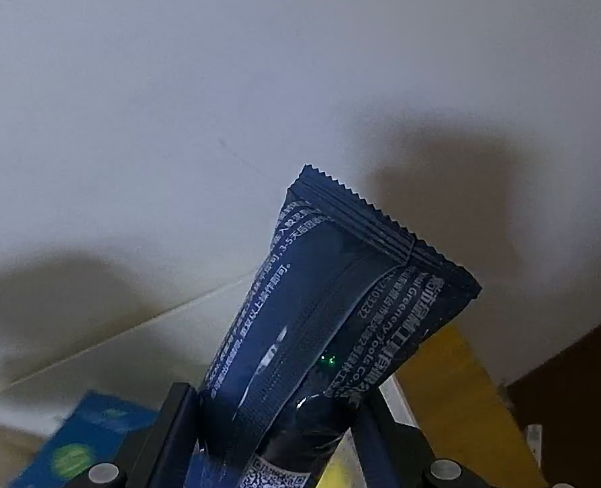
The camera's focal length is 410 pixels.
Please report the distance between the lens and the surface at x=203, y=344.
Approx. 20.5 centimetres
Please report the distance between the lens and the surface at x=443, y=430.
Approx. 20.0 centimetres
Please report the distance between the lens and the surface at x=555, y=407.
Approx. 68.4 centimetres
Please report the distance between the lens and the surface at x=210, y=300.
Approx. 19.0 centimetres
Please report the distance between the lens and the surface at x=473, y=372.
Approx. 22.0 centimetres
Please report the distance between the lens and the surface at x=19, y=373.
Approx. 19.4 centimetres
